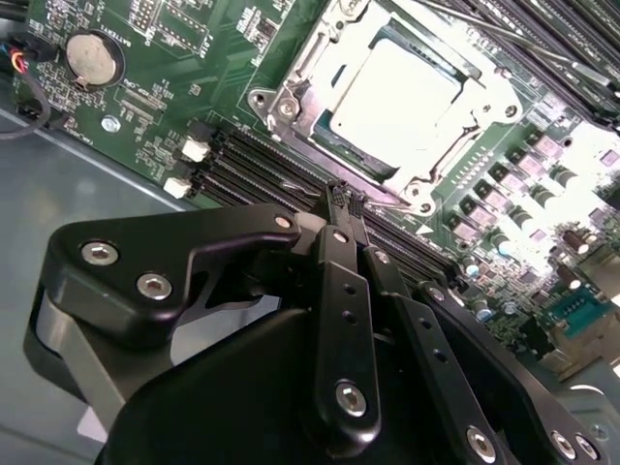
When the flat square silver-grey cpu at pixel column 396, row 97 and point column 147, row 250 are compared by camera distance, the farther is the flat square silver-grey cpu at pixel column 396, row 97.
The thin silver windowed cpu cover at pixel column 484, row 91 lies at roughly 156 millimetres from the camera.
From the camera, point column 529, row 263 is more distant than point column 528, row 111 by 38 millimetres.
